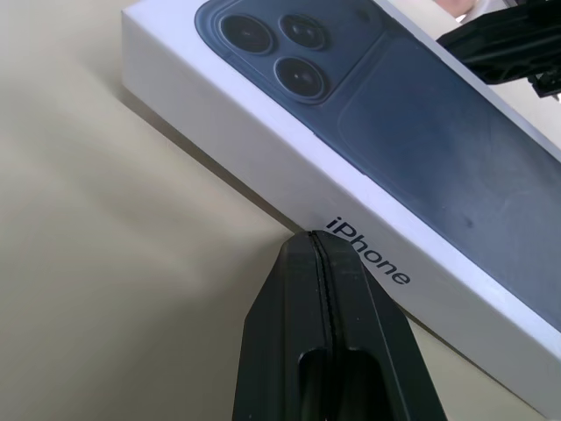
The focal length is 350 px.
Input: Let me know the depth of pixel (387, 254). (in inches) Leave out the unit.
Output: 4
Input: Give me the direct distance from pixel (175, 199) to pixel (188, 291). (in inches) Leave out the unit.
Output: 1
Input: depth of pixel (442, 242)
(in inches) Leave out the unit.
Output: 3
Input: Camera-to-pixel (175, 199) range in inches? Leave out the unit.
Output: 4
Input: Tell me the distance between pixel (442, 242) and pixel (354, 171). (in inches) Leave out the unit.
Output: 1
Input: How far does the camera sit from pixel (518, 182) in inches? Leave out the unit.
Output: 4
